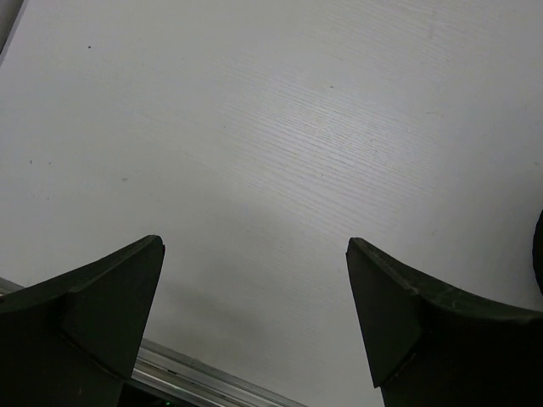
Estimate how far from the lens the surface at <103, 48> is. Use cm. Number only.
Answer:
32.2
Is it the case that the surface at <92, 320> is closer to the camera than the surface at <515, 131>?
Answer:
Yes.
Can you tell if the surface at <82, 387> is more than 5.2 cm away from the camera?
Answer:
Yes.
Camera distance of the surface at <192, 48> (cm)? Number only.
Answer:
32.1
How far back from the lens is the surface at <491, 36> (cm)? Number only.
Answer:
32.0
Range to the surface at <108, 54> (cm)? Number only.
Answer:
32.2
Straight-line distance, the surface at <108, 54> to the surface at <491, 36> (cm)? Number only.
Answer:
37.4
